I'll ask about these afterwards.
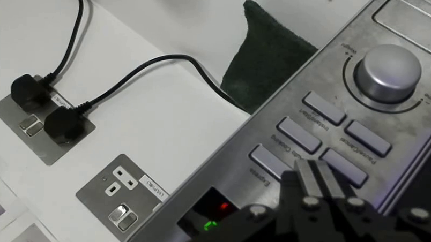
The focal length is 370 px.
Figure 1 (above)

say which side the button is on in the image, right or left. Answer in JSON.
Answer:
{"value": "right"}
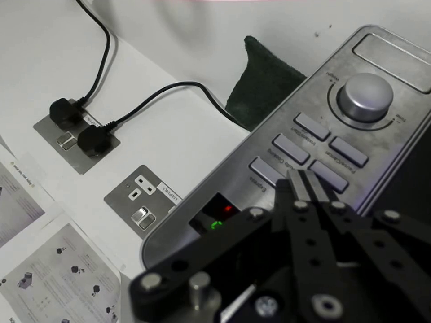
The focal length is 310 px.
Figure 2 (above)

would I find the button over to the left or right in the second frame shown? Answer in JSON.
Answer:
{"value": "right"}
